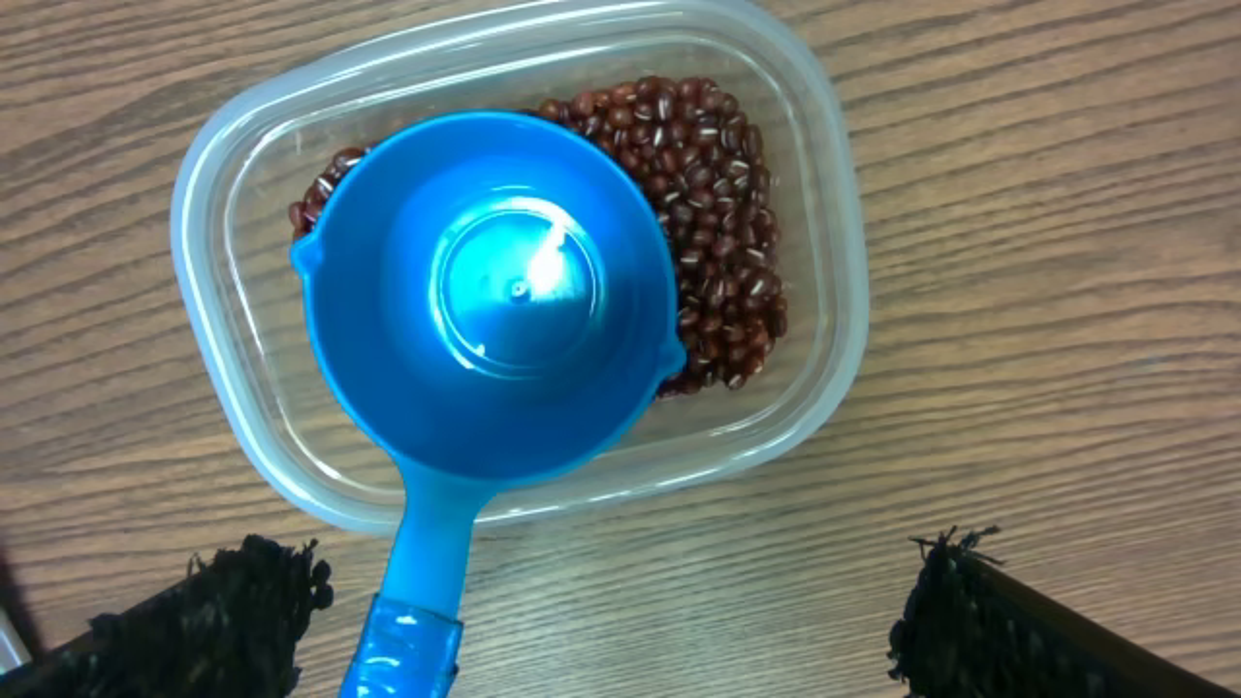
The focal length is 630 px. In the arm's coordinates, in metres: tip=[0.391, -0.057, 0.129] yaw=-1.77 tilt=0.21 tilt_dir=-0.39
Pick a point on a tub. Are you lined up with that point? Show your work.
Tub: at (825, 291)
Going straight down, the gripper lands at: (606, 439)
Error right in the image ~ 0.052 m
Error up in the image ~ 0.034 m
Image right, in the arm's axes = (cos(yaw), sin(yaw)) = (cos(-1.77), sin(-1.77)) = (-0.198, -0.980)
Image up, in the arm's axes = (-sin(yaw), cos(yaw)) = (0.980, -0.198)
Move = error right * image right + error up * image up = 0.052 * (-0.198, -0.980) + 0.034 * (0.980, -0.198) = (0.023, -0.058) m
Goal = tip + move = (0.391, -0.057) + (0.023, -0.058) = (0.414, -0.115) m
Length of the move = sqrt(0.023**2 + (-0.058)**2) = 0.062 m
Lined up (within 0.02 m)? 0.062 >= 0.02, so no
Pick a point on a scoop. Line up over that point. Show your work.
Scoop: at (485, 291)
Going straight down, the gripper lands at: (606, 439)
Error right in the image ~ -0.035 m
Error up in the image ~ 0.030 m
Image right, in the arm's axes = (cos(yaw), sin(yaw)) = (cos(-1.77), sin(-1.77)) = (-0.198, -0.980)
Image up, in the arm's axes = (-sin(yaw), cos(yaw)) = (0.980, -0.198)
Move = error right * image right + error up * image up = -0.035 * (-0.198, -0.980) + 0.030 * (0.980, -0.198) = (0.036, 0.028) m
Goal = tip + move = (0.391, -0.057) + (0.036, 0.028) = (0.427, -0.029) m
Length of the move = sqrt(0.036**2 + 0.028**2) = 0.046 m
Already lined up (within 0.02 m)? 0.046 >= 0.02, so no
